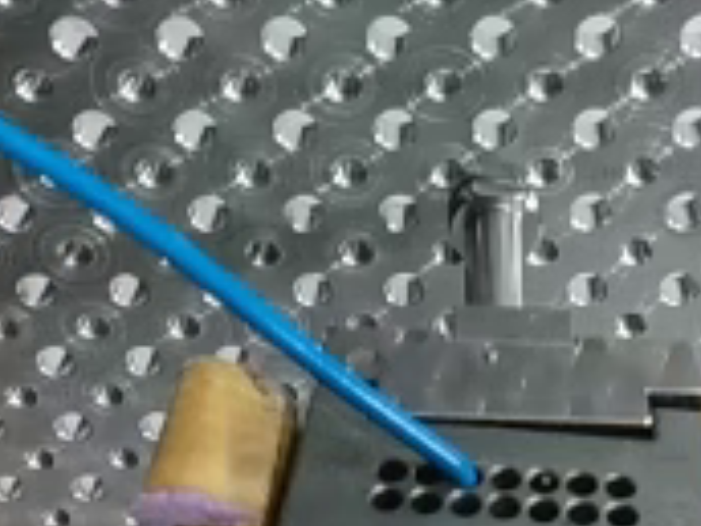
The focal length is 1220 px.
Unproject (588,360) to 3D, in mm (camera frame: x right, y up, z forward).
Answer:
(32, -13, 161)

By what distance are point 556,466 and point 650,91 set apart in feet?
0.358

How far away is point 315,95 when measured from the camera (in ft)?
0.806

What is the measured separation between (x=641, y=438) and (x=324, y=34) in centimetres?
11.4

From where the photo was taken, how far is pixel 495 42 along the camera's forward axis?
0.236 metres

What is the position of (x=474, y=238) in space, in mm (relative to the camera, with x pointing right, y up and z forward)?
(25, 5, 248)

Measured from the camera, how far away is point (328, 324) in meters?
0.279

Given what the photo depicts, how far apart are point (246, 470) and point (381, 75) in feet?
0.349

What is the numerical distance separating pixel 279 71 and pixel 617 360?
0.356 ft

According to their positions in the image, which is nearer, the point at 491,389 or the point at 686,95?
the point at 491,389

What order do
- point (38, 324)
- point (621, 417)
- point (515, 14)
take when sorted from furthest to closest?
point (38, 324) > point (515, 14) > point (621, 417)

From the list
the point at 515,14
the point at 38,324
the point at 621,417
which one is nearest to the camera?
the point at 621,417

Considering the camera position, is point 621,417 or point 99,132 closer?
point 621,417

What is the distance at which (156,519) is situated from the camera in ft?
0.513

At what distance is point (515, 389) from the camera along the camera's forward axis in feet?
0.519

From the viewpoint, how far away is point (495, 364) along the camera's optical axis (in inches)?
6.29

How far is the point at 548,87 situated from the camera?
0.790ft

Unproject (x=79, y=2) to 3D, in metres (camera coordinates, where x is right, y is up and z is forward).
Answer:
(-0.051, 0.050, 0.239)

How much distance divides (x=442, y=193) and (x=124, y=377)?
0.090 meters

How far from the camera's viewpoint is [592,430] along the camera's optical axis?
0.155 meters

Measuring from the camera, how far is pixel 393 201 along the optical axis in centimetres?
25.9

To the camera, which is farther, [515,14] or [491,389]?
[515,14]

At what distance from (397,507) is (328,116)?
11.2 cm
